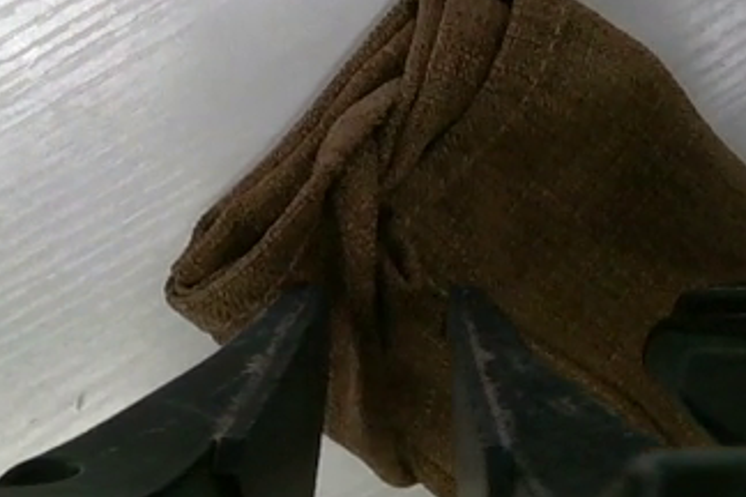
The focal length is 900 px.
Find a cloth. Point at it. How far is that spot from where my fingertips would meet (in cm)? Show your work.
Where the fingertips would meet: at (385, 299), depth ~ 14.9 cm
Cloth: at (503, 148), depth ~ 16.1 cm
Ahead = object depth - fingertip depth = 16.1 - 14.9 = 1.2 cm
Right of the fingertips ~ 2.0 cm
Down from the fingertips ~ -2.6 cm
Straight-line distance = sqrt(ahead**2 + right**2 + down**2) = sqrt(1.2**2 + 2.0**2 + (-2.6)**2) = 3.5 cm
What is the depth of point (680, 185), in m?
0.17
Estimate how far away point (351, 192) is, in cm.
14.8
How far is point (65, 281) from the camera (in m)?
0.17
